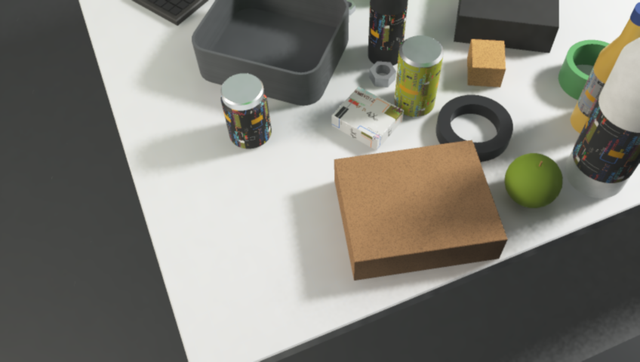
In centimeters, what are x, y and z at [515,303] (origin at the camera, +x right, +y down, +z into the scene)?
(48.9, 30.8, 160.5)

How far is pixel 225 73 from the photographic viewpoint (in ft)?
3.46

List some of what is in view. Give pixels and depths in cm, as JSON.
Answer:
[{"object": "box", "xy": [367, 118], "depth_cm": 99.8}, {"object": "jar", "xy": [246, 111], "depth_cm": 93.0}, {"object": "bin", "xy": [274, 44], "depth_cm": 113.0}, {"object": "nut", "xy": [383, 78], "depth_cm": 105.3}]

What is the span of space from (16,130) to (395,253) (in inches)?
61.21

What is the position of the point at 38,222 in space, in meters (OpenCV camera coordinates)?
(-0.785, 0.115, 1.782)

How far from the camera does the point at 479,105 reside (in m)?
1.01

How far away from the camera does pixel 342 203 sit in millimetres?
886

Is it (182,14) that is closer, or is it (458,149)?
(458,149)

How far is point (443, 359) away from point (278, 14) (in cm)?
89.7

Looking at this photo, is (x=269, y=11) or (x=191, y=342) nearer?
(x=191, y=342)

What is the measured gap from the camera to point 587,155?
888 millimetres

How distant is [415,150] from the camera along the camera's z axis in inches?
36.38

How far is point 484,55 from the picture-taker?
3.421 ft

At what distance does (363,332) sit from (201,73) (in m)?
0.80

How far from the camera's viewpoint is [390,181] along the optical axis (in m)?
0.90

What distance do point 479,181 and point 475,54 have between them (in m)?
0.26

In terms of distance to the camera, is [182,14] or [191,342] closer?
[191,342]

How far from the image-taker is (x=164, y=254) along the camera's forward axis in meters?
0.91
